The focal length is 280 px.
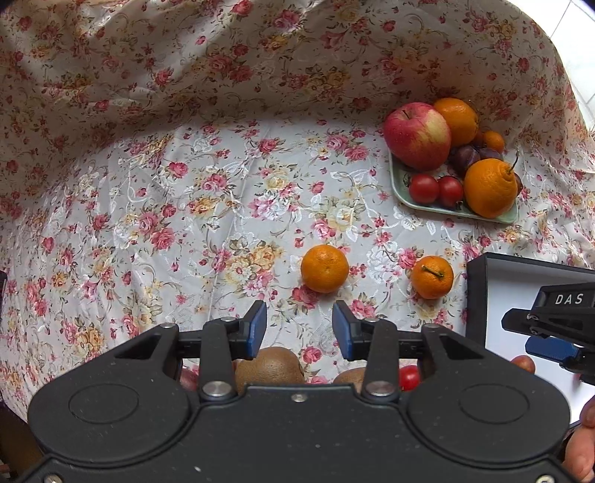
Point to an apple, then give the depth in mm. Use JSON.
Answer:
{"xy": [417, 136], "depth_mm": 250}

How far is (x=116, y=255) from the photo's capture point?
272 mm

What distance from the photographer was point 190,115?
339mm

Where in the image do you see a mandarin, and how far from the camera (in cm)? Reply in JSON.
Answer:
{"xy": [324, 268], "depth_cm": 23.6}

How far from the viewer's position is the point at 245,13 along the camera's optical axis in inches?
8.76

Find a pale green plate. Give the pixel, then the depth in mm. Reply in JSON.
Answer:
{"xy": [400, 186], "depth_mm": 297}

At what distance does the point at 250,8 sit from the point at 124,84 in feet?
0.67

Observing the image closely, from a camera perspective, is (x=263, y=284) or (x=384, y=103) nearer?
(x=263, y=284)

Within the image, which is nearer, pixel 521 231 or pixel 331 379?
pixel 331 379

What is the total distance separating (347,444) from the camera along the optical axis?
43 millimetres

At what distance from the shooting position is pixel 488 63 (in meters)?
0.23

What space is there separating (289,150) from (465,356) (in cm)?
29.2

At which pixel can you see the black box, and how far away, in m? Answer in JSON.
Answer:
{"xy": [478, 297], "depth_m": 0.230}

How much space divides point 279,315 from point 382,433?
0.21m

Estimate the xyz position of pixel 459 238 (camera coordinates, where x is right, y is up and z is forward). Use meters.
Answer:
(0.182, 0.004, 0.280)

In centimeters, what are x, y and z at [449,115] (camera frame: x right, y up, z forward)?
(17.9, 15.1, 27.2)

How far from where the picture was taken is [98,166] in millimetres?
319

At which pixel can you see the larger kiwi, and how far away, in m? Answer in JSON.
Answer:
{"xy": [270, 368], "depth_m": 0.203}

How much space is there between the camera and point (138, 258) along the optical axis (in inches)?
10.58

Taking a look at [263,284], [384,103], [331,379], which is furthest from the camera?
[384,103]

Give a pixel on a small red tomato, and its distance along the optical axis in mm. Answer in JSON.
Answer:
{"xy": [409, 377], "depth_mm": 209}

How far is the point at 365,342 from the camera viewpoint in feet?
0.32

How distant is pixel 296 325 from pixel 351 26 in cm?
32.1
